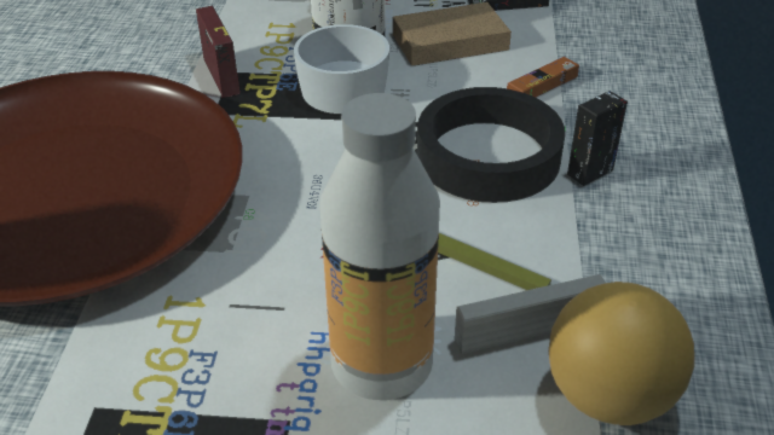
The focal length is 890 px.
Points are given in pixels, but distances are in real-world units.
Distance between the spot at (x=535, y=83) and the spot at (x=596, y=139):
11 cm
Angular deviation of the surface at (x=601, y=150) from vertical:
0°
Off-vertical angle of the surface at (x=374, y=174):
24°
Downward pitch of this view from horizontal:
41°
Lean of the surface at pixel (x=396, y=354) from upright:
0°
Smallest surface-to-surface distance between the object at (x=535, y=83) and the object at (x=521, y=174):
2 cm
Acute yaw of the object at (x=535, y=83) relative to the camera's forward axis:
52°
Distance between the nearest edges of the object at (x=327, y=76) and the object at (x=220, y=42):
4 cm
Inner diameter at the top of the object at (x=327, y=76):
6 cm
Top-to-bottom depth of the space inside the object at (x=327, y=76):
3 cm
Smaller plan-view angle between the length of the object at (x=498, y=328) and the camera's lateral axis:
17°
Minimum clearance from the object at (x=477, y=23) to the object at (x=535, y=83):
4 cm
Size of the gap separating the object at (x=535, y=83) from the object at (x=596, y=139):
8 cm
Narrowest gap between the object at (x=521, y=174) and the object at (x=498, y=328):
10 cm
